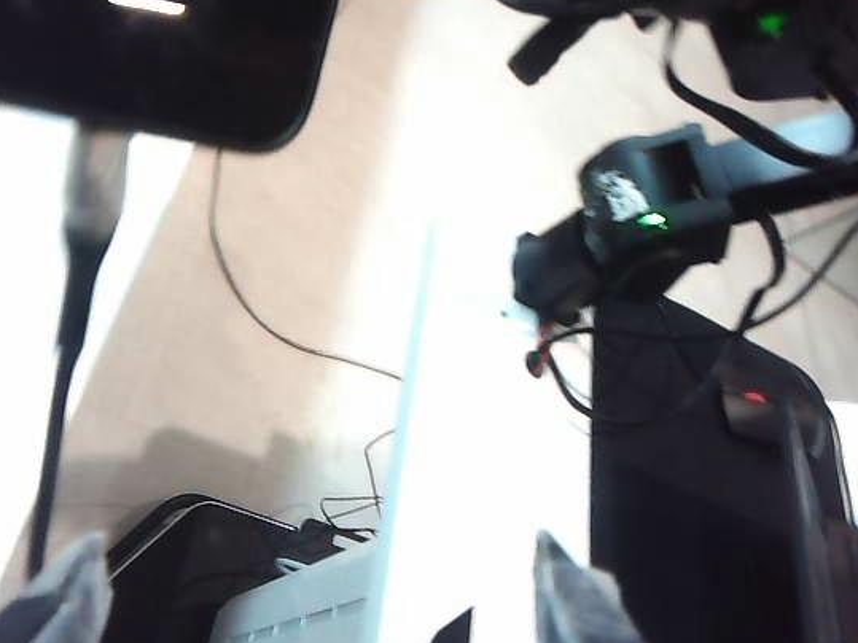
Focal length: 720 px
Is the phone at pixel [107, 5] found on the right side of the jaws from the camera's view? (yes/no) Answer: No
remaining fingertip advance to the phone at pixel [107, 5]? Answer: Roughly 56 millimeters
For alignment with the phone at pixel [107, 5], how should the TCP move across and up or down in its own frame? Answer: Left 36 millimeters, then up 60 millimeters
